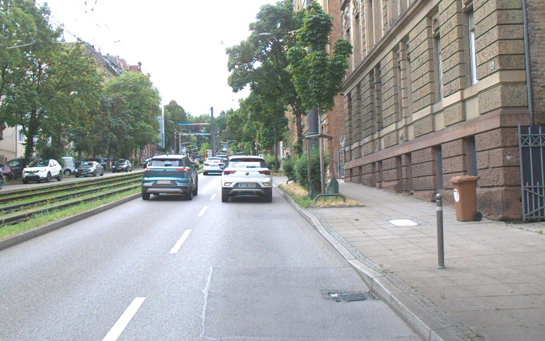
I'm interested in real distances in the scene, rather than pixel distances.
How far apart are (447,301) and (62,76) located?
159ft

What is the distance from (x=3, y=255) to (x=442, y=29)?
11.8m

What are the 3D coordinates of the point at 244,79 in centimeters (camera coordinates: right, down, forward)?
(-127, -397, 2648)

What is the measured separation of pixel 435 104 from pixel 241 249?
29.4 feet

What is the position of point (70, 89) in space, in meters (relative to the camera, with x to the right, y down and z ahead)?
(-19.06, -7.27, 54.34)

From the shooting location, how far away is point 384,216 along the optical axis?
1353 centimetres

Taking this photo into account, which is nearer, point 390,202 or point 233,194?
point 390,202

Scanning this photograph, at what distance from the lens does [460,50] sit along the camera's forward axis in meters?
14.4

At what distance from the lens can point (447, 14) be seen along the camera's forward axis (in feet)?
49.8

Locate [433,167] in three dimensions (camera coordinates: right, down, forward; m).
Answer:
(4.54, -0.08, 16.57)

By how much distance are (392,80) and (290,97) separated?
6.52 metres

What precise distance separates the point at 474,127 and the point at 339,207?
415 centimetres

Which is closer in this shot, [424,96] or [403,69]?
[424,96]

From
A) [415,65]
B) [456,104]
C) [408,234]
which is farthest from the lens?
[415,65]

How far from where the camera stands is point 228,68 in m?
26.5

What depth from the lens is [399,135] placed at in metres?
20.4

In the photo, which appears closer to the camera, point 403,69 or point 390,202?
point 390,202

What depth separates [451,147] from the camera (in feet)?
49.3

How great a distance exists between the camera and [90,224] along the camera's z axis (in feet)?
43.5

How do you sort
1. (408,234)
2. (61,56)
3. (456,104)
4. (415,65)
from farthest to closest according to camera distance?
(61,56) > (415,65) > (456,104) > (408,234)

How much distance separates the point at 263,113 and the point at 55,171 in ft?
51.8

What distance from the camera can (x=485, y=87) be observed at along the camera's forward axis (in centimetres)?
1316

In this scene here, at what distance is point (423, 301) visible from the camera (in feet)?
19.2
